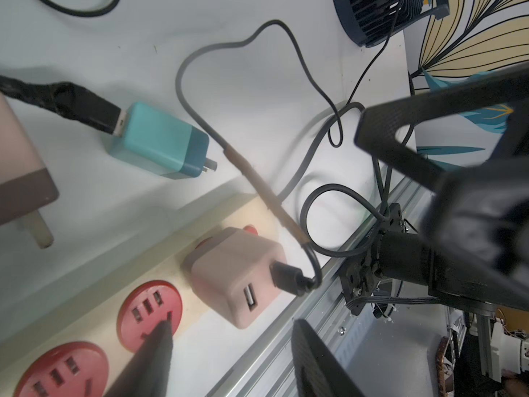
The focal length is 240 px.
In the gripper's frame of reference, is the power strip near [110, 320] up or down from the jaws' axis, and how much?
Down: 2.6 centimetres.
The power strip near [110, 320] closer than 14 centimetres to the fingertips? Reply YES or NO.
YES.
